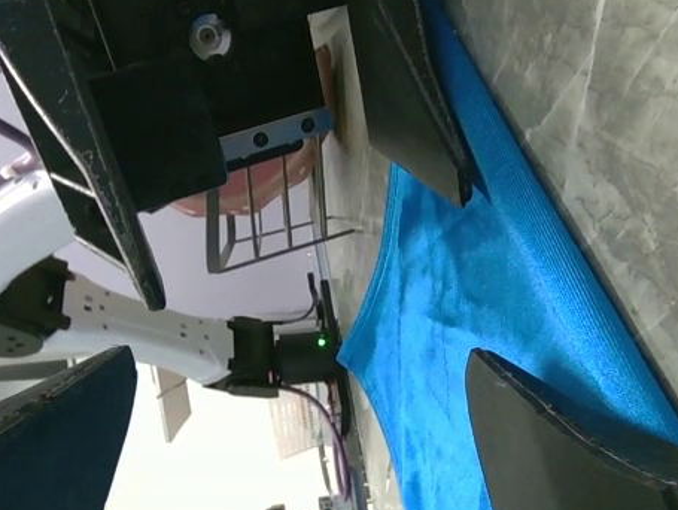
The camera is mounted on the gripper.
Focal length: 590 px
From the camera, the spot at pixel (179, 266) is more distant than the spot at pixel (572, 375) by 82.8 centimeters.
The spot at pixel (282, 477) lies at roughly 275.2 centimeters from the camera.
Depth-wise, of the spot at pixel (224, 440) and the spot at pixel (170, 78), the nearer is the spot at pixel (170, 78).
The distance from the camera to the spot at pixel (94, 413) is 12.1 centimeters.
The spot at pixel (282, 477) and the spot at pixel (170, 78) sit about 279.7 centimeters from each other.
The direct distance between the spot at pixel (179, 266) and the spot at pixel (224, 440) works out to 208.6 centimeters.
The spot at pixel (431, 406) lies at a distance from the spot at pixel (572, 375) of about 13.1 centimeters.
